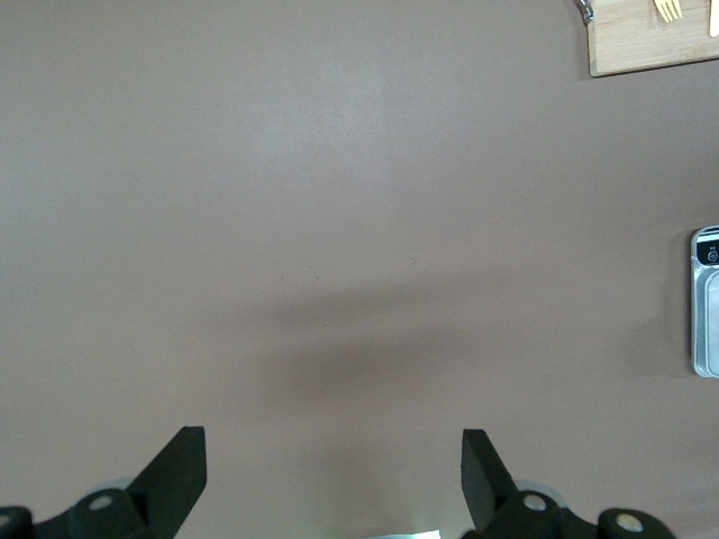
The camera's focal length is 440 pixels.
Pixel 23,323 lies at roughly 57 centimetres from the camera.
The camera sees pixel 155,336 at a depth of 58 centimetres.
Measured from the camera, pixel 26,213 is 55 centimetres away.
